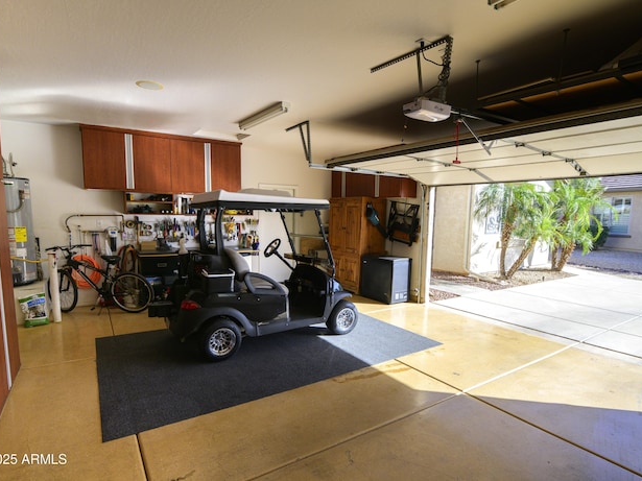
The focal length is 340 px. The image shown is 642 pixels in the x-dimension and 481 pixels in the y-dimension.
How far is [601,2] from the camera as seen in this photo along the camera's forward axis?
2051 mm

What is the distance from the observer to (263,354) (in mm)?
4050

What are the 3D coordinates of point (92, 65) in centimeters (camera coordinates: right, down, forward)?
(-210, -161, 312)

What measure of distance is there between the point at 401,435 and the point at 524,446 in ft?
2.95

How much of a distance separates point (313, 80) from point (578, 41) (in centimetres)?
219

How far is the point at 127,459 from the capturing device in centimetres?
229

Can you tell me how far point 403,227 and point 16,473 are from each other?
613cm

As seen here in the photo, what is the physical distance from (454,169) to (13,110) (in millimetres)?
6144

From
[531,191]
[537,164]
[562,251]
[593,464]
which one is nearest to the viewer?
[593,464]

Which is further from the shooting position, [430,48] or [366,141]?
[366,141]

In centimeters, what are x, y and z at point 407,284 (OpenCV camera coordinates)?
(168, 85, 659)

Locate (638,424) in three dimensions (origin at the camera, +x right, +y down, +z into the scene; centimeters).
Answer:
(262, 152, 280)

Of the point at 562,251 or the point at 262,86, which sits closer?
the point at 262,86

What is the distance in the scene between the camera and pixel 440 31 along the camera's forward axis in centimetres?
246

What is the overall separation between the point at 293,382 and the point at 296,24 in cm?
310

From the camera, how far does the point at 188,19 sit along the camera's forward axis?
2350mm

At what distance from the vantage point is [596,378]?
3.61m

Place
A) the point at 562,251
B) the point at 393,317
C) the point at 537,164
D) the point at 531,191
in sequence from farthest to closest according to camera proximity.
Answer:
1. the point at 562,251
2. the point at 531,191
3. the point at 393,317
4. the point at 537,164

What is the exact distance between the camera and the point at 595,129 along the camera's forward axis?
8.99ft

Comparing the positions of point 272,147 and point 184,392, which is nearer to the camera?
point 184,392

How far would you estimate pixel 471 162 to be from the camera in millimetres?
4475

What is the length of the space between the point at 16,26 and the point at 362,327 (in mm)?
4803

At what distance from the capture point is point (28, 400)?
9.72ft
